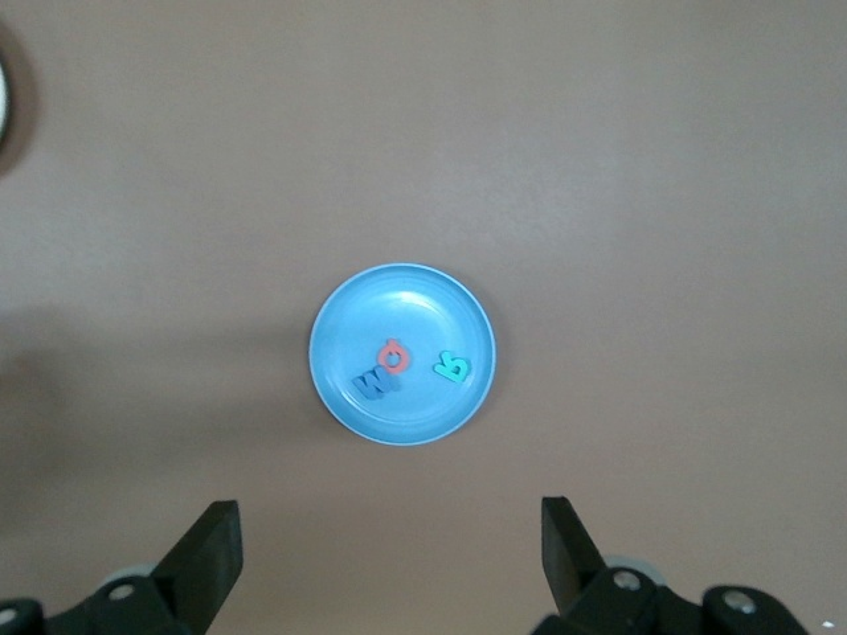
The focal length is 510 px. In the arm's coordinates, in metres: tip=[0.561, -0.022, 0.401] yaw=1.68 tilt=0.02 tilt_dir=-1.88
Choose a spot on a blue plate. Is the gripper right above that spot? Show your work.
Blue plate: at (401, 347)
Going straight down, the gripper lands at: (419, 334)
Error right in the image: about -0.020 m
Error up in the image: about -0.013 m
Image right, in the arm's axes = (cos(yaw), sin(yaw)) = (cos(1.68), sin(1.68)) = (-0.109, 0.994)
Image up, in the arm's axes = (-sin(yaw), cos(yaw)) = (-0.994, -0.109)
Move = error right * image right + error up * image up = -0.020 * (-0.109, 0.994) + (-0.013) * (-0.994, -0.109) = (0.015, -0.018) m
Goal = tip + move = (0.561, -0.022) + (0.015, -0.018) = (0.576, -0.040) m
Distance to move = sqrt(0.015^2 + (-0.018)^2) = 0.023 m
Lined up (within 0.02 m)? 0.023 >= 0.02, so no
